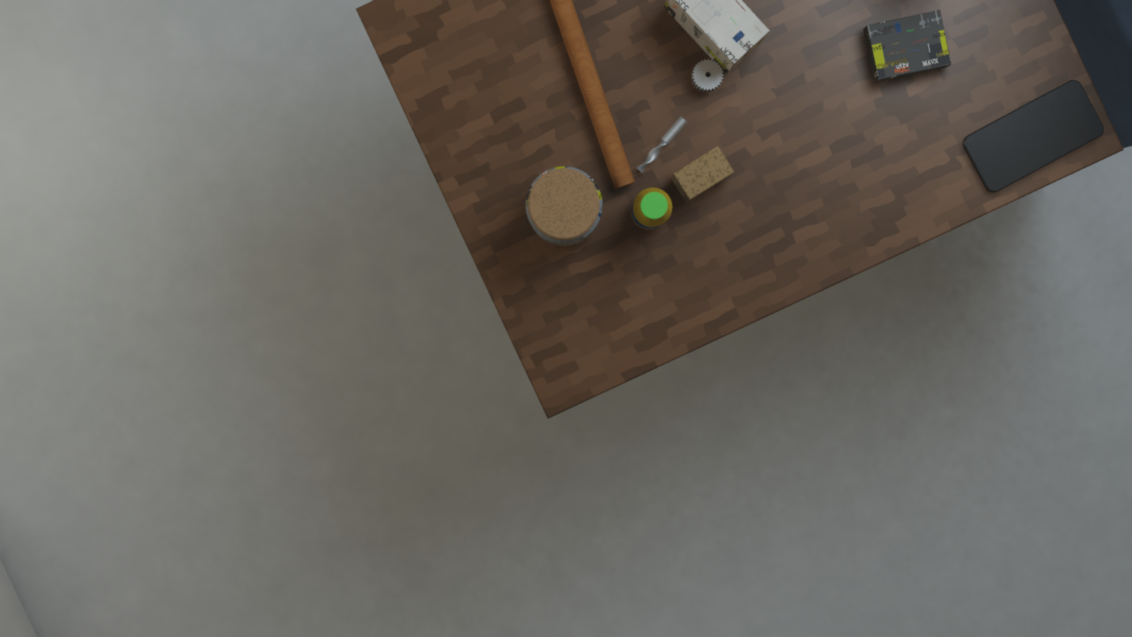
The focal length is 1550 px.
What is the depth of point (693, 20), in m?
1.766
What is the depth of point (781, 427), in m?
2.489
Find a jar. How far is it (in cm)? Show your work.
Pixel: (563, 205)
Endpoints: (563, 166), (563, 245)
Apparent size = 245 - 166 = 79 px
Actual size ≈ 8.8 cm
Depth = focal length * actual size / apparent size = 1550 * 8.8 / 79 = 172.7 cm
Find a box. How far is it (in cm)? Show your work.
Pixel: (906, 46)
Endpoints: (869, 54), (945, 38)
Apparent size = sqrt((945 - 869)^2 + (54 - 38)^2) = 78 px
Actual size ≈ 9.2 cm
Depth = focal length * actual size / apparent size = 1550 * 9.2 / 78 = 182.8 cm
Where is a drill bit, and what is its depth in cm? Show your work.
Pixel: (664, 141)
Endpoints: (639, 170), (684, 119)
Apparent size = sqrt((684 - 639)^2 + (170 - 119)^2) = 68 px
Actual size ≈ 8.1 cm
Depth = focal length * actual size / apparent size = 1550 * 8.1 / 68 = 184.6 cm
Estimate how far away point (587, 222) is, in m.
1.745
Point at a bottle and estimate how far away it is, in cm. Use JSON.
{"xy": [651, 208], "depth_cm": 173.9}
